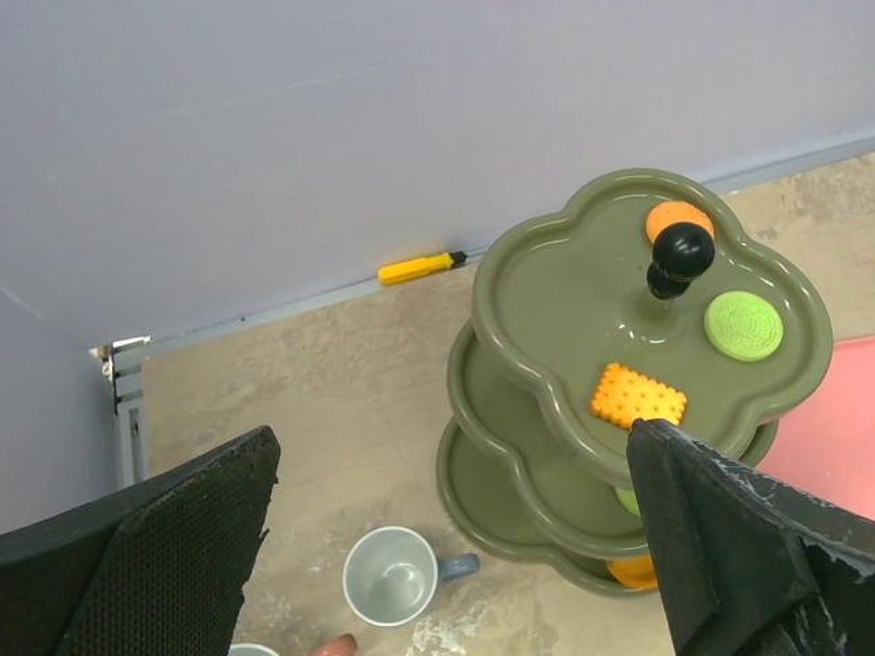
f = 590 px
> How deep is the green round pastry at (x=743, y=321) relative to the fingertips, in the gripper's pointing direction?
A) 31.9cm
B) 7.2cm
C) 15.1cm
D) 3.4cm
C)
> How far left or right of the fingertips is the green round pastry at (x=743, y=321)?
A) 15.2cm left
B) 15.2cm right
B)
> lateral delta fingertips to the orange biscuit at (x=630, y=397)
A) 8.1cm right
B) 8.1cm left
A)
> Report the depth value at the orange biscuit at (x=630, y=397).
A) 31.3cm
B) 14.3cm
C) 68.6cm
A)
